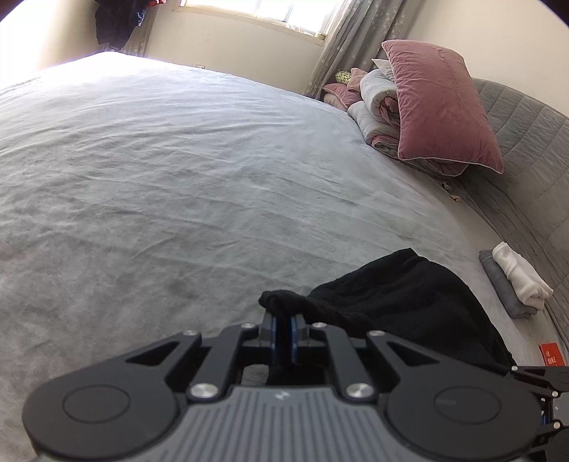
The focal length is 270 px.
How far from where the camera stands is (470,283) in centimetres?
44.3

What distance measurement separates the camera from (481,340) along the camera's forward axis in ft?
0.85

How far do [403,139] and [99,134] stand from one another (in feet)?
2.90

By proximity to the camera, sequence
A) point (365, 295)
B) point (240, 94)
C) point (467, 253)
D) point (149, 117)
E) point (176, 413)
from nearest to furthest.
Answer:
point (176, 413) → point (365, 295) → point (149, 117) → point (467, 253) → point (240, 94)

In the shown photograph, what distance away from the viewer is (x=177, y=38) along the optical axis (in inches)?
66.57

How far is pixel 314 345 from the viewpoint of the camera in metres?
0.09

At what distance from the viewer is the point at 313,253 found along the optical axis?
330 mm

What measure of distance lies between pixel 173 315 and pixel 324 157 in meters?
0.53

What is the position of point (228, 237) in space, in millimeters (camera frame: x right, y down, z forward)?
(-62, -15, 295)

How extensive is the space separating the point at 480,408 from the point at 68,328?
242mm

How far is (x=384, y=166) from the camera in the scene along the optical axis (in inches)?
30.48

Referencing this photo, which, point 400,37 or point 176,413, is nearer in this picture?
point 176,413

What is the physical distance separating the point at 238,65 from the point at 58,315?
2.50 metres

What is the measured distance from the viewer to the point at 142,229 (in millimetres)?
254

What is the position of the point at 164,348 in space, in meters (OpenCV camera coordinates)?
(-0.039, 0.032, 0.077)

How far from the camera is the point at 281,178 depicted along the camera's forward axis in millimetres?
446

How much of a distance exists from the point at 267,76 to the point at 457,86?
185.6 centimetres

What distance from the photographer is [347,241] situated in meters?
0.38

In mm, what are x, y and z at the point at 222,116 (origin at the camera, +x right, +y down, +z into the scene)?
(-153, -343, 604)

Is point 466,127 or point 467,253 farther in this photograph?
point 466,127

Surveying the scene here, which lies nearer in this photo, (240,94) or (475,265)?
(475,265)

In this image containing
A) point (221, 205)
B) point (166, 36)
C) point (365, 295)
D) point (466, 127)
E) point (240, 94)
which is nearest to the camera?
point (365, 295)

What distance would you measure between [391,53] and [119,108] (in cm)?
105.0
